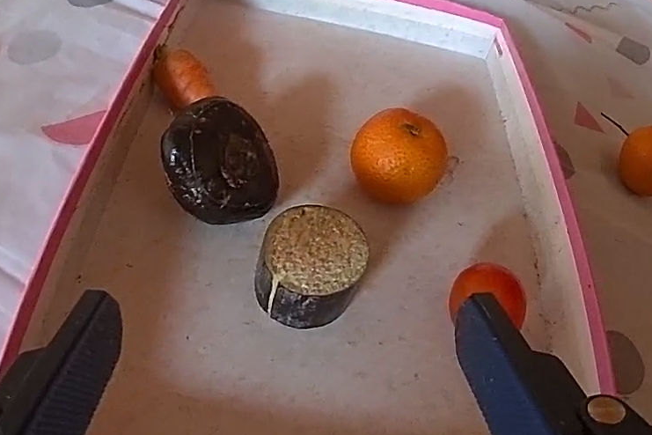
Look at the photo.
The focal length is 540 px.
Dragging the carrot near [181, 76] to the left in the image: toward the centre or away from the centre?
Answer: away from the centre
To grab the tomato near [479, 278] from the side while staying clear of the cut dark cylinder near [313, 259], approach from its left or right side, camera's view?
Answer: right
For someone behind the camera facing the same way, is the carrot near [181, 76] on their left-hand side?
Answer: yes
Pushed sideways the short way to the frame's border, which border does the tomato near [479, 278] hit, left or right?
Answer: right
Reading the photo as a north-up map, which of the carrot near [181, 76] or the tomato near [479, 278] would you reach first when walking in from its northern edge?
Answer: the carrot
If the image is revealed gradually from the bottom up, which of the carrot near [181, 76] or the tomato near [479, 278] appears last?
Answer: the carrot
